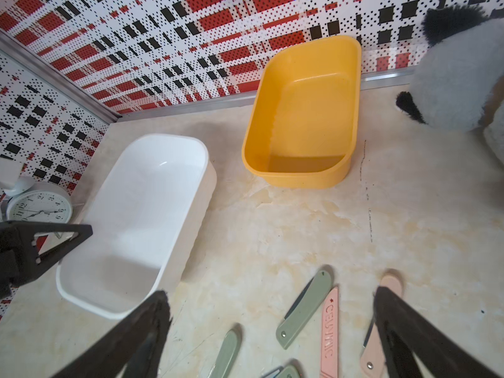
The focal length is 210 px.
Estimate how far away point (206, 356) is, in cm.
28.7
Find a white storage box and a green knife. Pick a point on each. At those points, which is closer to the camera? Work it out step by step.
White storage box: pixel (147, 209), depth ≈ 38.1 cm
Green knife: pixel (313, 294), depth ≈ 26.4 cm
Compare the depths: 26.4 < 38.1
Answer: green knife
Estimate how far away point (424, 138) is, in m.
0.296
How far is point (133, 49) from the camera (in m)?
0.470
